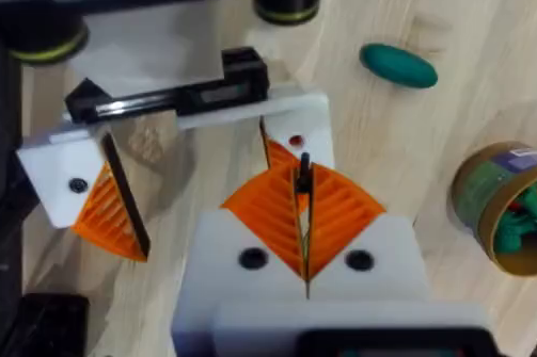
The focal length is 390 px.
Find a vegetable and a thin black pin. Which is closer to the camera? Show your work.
Vegetable: at (399, 64), depth ≈ 39.6 cm
Thin black pin: at (303, 165), depth ≈ 19.0 cm
Compare the depths: 19.0 < 39.6
Closer: thin black pin
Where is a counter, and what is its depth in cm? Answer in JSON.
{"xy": [427, 133], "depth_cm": 46.4}
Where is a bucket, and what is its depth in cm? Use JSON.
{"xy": [484, 191], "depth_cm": 43.5}
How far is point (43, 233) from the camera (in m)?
0.42
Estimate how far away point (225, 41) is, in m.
0.38
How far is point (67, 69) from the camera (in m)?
0.37
